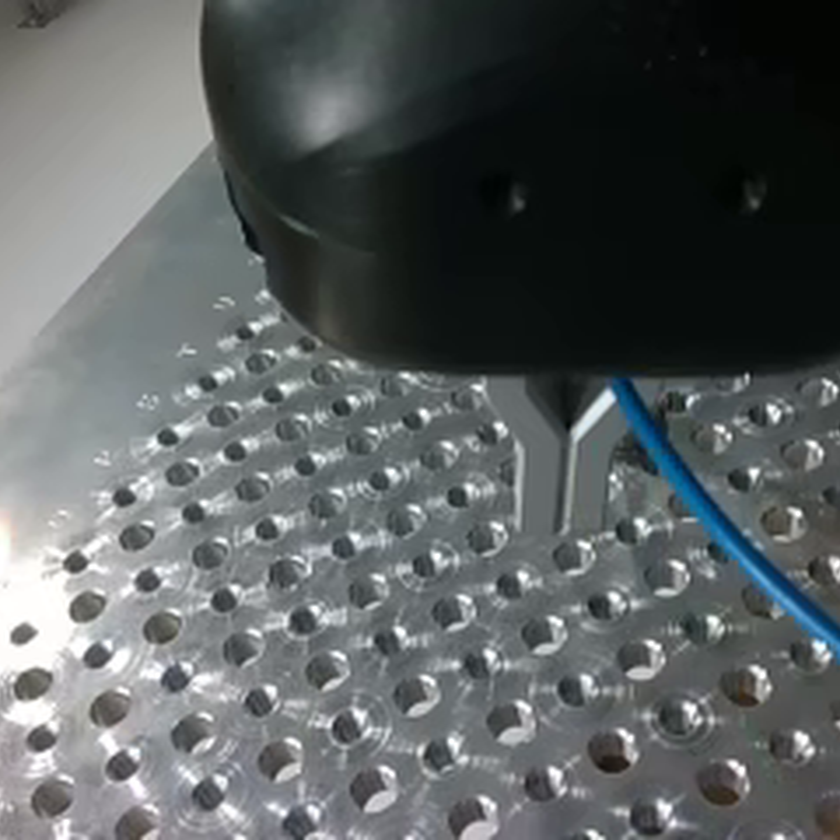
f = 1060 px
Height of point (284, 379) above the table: 0.000 m
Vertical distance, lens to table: 0.185 m
